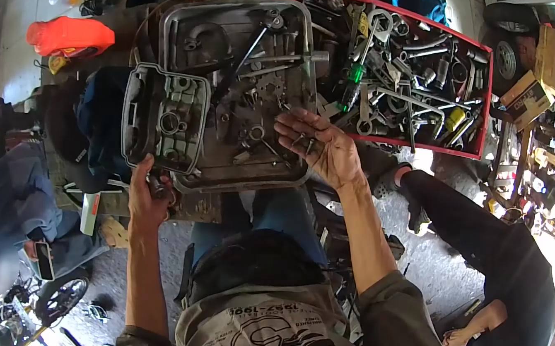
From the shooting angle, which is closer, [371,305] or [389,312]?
[389,312]

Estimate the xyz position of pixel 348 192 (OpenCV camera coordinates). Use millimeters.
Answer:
(118, 33, 409)

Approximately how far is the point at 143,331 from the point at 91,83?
1.418 ft

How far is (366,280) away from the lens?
37.4 centimetres

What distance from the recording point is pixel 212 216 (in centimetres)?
57.4

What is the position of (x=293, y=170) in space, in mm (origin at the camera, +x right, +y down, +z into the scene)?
(35, -5, 551)

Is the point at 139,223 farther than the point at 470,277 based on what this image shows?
No

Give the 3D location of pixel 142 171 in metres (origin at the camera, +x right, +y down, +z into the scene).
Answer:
(-0.218, -0.003, 0.371)

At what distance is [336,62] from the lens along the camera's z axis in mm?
504

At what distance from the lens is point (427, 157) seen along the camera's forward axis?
1.292m

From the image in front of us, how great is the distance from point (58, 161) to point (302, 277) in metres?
0.661

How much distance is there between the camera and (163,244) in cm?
140.5

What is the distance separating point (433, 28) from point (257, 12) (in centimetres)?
44.1

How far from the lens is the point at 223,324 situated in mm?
319

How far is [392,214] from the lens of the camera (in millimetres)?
1398

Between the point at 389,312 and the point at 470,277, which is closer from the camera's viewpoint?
the point at 389,312

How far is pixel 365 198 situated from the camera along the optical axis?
1.308ft

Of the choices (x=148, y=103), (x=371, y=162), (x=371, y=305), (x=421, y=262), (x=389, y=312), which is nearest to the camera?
(x=389, y=312)

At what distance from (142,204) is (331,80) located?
17.47 inches

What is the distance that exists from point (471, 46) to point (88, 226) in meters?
1.139

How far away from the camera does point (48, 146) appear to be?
47.1 cm

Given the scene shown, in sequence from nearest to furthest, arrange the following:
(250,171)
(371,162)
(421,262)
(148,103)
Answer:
(148,103), (250,171), (371,162), (421,262)

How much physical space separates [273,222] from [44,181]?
2.885 ft
